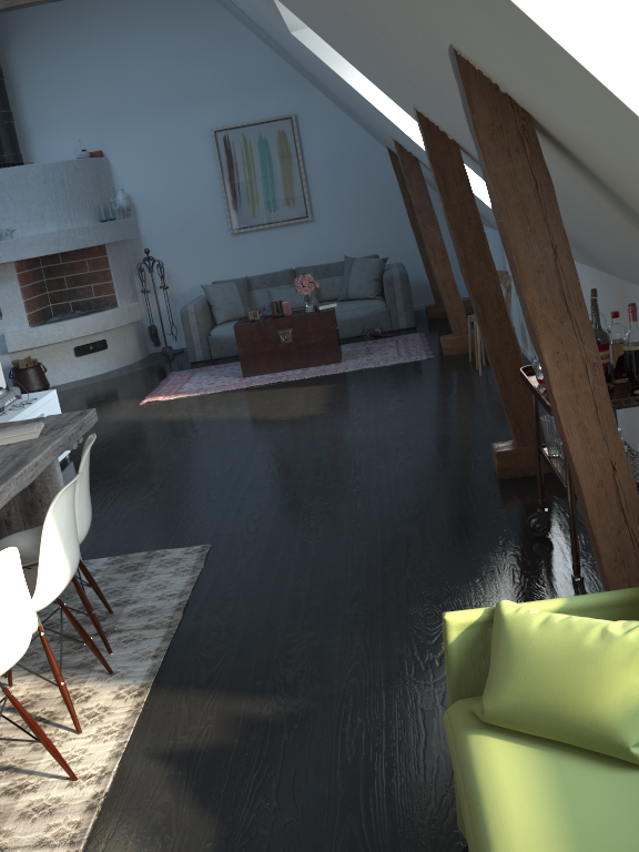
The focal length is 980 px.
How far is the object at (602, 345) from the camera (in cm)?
345.8
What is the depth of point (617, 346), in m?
3.519
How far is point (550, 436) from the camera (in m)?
3.823
